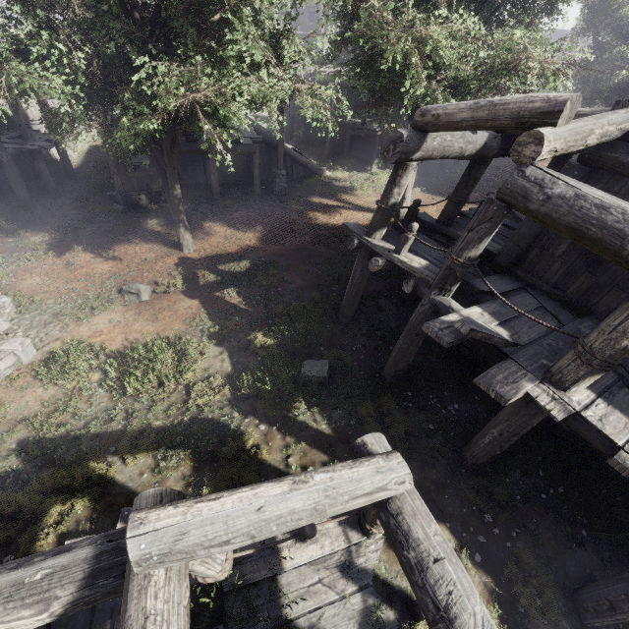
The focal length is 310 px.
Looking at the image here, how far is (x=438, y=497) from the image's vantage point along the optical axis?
18.2 feet

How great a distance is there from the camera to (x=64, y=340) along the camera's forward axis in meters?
8.35

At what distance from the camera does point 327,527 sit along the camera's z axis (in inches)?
197

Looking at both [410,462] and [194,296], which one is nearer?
[410,462]

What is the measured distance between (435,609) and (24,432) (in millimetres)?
7812

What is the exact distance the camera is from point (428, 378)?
25.5ft

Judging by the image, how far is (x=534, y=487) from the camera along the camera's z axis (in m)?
5.77

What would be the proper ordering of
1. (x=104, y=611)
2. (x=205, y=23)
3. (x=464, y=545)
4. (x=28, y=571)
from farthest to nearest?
(x=205, y=23) → (x=464, y=545) → (x=104, y=611) → (x=28, y=571)

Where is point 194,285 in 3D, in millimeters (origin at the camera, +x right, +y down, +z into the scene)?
(-4046, -974, 10570)

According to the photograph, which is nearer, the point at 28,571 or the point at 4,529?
the point at 28,571

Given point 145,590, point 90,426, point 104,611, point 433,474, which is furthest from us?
point 90,426

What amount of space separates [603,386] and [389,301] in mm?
6243

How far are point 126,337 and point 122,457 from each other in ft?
11.7

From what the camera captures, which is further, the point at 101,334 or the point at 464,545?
the point at 101,334

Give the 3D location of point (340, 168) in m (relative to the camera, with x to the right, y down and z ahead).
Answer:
(1.84, -10.31, 22.22)

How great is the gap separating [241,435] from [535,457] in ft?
19.2

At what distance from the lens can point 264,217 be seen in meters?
15.2

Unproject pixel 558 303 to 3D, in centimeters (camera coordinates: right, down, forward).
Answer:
(467, -22, 601)

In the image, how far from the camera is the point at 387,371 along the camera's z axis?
7.39 meters

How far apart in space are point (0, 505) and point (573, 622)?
29.9 ft

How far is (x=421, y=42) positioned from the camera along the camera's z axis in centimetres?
680

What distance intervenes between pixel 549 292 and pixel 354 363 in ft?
14.6

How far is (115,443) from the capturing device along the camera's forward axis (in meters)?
6.10
